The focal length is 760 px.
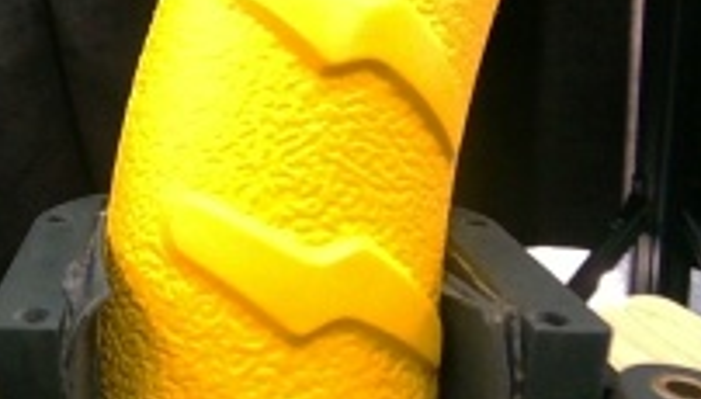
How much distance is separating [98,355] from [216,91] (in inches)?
1.28

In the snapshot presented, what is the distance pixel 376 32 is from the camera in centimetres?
7.8

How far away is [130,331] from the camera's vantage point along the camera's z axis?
80 mm

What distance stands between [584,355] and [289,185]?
3.3 centimetres

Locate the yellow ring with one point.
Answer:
(296,230)

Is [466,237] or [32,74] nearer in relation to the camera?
[466,237]

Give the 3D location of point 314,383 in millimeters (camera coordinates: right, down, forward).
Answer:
(-4, 19, 78)

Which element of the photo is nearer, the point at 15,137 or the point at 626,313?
the point at 626,313

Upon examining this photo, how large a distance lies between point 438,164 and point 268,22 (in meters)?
0.024

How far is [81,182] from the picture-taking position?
122.3cm

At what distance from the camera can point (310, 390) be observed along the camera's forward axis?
7.8cm

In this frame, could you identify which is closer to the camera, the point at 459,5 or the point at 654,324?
the point at 459,5

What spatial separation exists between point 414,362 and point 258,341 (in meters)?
0.018

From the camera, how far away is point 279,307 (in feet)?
0.252

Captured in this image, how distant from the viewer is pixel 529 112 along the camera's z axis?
1463 mm

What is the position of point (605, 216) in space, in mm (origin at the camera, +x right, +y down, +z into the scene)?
(484, 35, 1602)

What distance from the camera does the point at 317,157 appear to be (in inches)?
3.06

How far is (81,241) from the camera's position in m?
0.086
